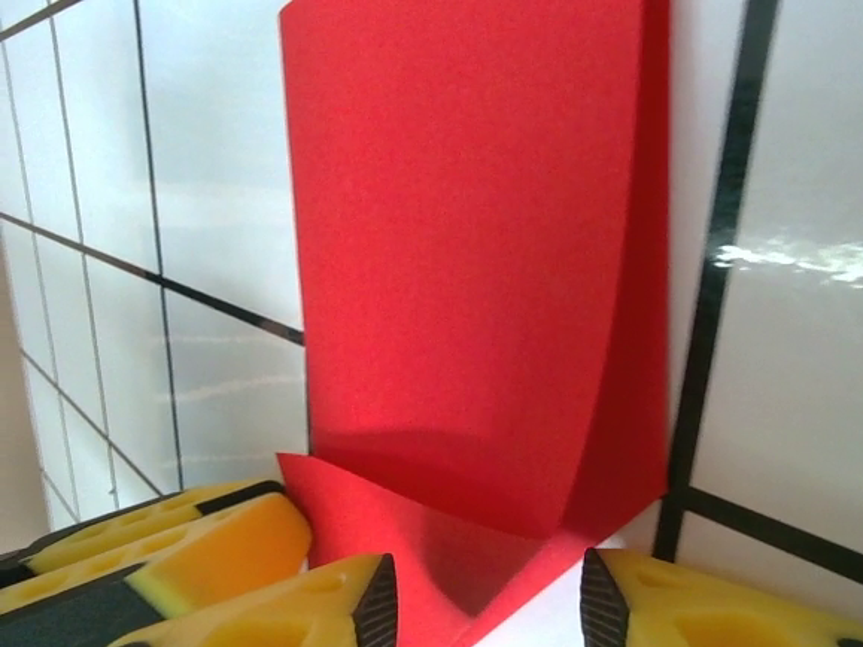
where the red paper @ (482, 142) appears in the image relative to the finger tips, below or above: above
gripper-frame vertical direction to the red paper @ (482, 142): up
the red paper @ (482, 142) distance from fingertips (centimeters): 7.2
